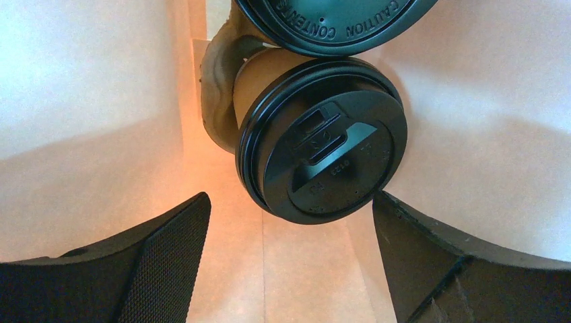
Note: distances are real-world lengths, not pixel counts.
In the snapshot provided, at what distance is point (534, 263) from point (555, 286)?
0.049 ft

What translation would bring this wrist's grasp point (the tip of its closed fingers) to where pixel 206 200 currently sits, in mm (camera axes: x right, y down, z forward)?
(-41, 0, -6)

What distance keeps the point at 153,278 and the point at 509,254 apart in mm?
100

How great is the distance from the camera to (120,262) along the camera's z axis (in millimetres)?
72

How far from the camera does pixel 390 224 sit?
12.1cm

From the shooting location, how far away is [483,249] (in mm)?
76

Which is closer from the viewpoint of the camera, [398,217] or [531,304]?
[531,304]

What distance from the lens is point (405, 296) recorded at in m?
0.11

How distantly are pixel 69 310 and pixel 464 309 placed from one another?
8.8cm

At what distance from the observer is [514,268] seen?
5.5cm

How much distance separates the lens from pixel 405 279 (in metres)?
0.11

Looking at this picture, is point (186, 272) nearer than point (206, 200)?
Yes

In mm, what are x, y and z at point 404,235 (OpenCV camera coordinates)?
(42, 27, 107)

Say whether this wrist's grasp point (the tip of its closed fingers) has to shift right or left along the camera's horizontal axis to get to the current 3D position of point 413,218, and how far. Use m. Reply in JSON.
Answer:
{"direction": "right", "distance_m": 0.045}

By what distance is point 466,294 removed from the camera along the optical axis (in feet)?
0.23

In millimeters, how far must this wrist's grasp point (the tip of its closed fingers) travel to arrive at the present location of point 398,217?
56

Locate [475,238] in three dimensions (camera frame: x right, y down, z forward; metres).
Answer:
(0.056, 0.023, 0.087)

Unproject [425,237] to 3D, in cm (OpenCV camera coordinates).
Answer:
(4.2, 2.4, 9.0)

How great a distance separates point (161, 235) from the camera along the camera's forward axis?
0.09 m

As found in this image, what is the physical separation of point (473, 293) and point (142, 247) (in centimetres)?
8.6

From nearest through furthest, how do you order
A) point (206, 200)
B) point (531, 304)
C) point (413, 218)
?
point (531, 304)
point (413, 218)
point (206, 200)

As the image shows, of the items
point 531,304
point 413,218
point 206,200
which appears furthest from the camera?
point 206,200

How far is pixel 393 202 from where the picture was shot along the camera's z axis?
0.420 ft
